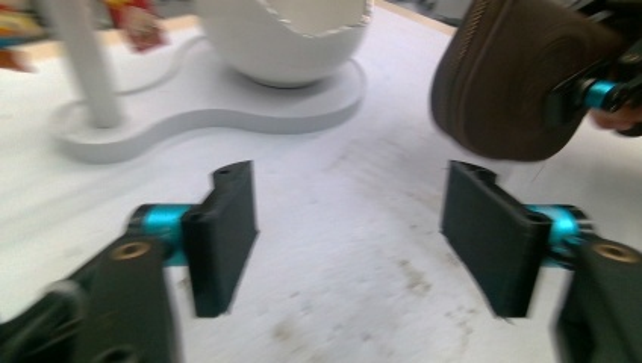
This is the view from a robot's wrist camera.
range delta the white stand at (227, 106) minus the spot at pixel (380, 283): 6.7 centimeters.
